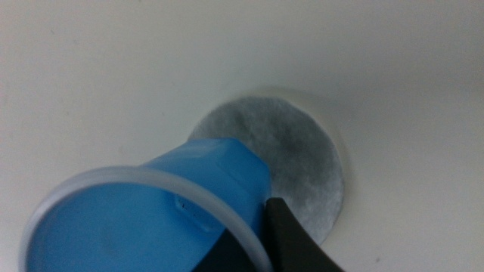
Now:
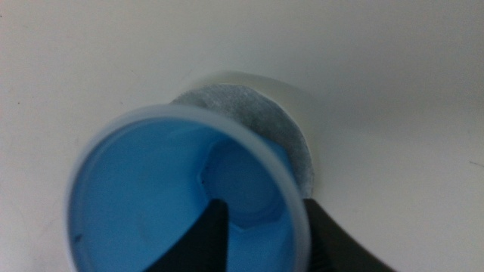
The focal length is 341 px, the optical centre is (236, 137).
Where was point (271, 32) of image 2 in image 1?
[304, 49]
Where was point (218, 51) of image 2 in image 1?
[254, 66]
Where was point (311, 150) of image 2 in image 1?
[343, 160]
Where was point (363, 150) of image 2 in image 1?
[393, 161]
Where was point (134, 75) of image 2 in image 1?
[175, 87]
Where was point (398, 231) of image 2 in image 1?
[426, 240]
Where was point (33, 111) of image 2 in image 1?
[81, 119]
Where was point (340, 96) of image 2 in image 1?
[371, 109]
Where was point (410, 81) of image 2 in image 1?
[439, 95]
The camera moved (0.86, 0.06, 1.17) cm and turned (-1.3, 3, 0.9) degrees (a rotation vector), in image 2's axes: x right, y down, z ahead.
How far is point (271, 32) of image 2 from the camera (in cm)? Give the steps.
Same point in image 1: (304, 49)
Lens distortion: small
Corrected for the turn = (304, 49) rotated by (1.3, -3, -0.9) degrees = (285, 41)
Disparity in x = 285 - 271 = 14 px
Pixels from centre = 285 - 236 = 49 px
Depth = (focal length * move right - pixels from centre * move ahead) / disparity = (341 * 0.86 - 49 * 1.17) / 14 = (293.26 - 57.33) / 14 = 235.93 / 14 = 16.9 cm
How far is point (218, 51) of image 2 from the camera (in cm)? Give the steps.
Same point in image 1: (254, 66)
Lens distortion: small
Corrected for the turn = (254, 66) rotated by (1.3, -3, -0.9) degrees = (235, 58)
Disparity in x = 235 - 218 = 17 px
Pixels from centre = 235 - 236 = -1 px
Depth = (focal length * move right - pixels from centre * move ahead) / disparity = (341 * 0.86 - (-1) * 1.17) / 17 = (293.26 - (-1.17)) / 17 = 294.43 / 17 = 17.3 cm
